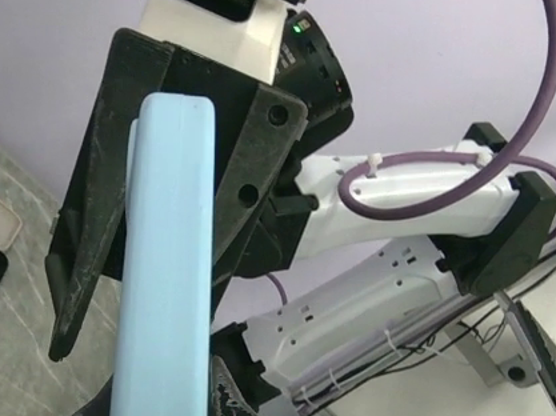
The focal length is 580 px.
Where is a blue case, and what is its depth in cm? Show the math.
Location: (160, 384)
Endpoints: (119, 328), (208, 332)
Apparent span = √((208 - 119)² + (332 - 328)²) = 89 px
Actual span ≈ 1.1 cm
Distance = focal length × actual span / apparent span = 580 × 1.1 / 89 = 7.2 cm
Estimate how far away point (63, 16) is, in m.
0.697
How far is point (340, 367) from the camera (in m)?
0.895
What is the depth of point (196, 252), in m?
0.078
